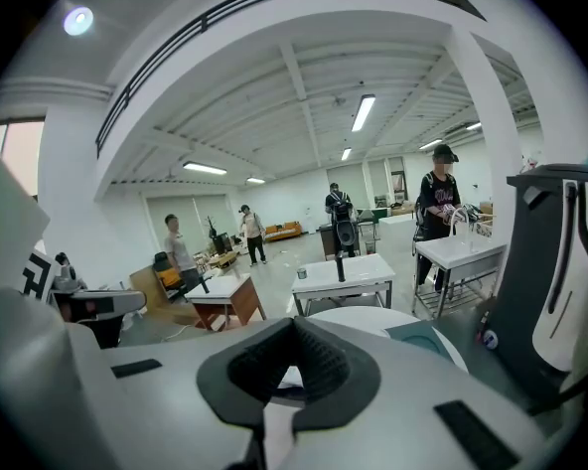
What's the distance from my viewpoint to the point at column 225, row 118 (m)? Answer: 2.05 m.
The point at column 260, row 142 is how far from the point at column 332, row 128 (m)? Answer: 1.74 m.
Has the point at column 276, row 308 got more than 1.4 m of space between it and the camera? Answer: Yes.
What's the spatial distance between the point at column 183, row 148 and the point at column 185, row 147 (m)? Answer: 0.05 m.
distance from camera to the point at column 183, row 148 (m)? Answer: 2.11 m.
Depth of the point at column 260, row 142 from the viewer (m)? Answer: 3.20 m.
